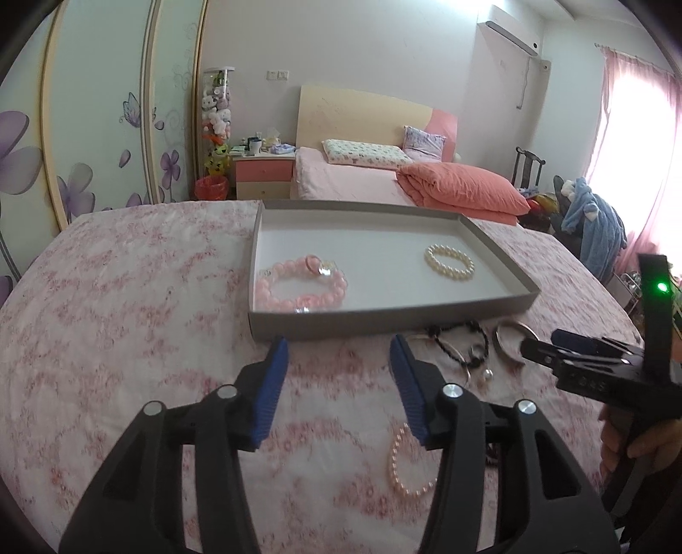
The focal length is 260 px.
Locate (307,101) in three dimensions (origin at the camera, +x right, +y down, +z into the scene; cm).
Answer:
(-25.8, -141.8, 174.4)

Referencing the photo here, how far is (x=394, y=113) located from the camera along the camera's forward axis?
191.2cm

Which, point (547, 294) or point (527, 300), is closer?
point (527, 300)

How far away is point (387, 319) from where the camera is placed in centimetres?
20.7

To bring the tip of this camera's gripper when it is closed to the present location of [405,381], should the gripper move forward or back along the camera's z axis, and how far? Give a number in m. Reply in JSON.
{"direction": "back", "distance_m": 0.039}

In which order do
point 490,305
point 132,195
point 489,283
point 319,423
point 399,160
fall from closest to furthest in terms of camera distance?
point 319,423
point 490,305
point 489,283
point 132,195
point 399,160

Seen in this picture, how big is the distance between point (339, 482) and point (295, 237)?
275 mm

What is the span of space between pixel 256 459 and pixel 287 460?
0.019m

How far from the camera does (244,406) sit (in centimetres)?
7.0

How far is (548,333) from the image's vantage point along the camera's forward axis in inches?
9.73

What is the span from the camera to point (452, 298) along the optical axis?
274mm

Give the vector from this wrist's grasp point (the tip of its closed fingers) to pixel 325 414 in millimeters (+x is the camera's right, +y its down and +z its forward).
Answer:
(-10, 57, 30)

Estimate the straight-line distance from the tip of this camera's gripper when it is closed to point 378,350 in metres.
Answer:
0.088

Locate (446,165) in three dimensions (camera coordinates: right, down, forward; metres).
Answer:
(0.601, -0.636, 1.304)

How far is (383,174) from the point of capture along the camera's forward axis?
5.476 feet

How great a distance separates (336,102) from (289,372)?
7.210ft

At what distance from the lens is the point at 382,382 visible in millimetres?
185

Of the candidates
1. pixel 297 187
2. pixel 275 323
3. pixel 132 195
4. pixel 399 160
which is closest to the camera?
pixel 275 323

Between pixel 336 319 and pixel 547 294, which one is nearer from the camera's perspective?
pixel 336 319

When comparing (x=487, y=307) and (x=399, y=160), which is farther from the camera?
(x=399, y=160)

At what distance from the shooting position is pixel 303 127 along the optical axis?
1.865 metres

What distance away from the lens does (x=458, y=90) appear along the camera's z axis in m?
1.852

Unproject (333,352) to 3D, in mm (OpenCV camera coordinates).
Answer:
(-6, 59, 203)

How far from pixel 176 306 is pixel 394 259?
9.87 inches

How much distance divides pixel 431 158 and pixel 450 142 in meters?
0.393

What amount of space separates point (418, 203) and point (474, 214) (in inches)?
12.34

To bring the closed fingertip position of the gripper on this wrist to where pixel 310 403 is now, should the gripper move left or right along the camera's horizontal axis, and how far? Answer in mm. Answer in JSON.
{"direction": "left", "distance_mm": 20}
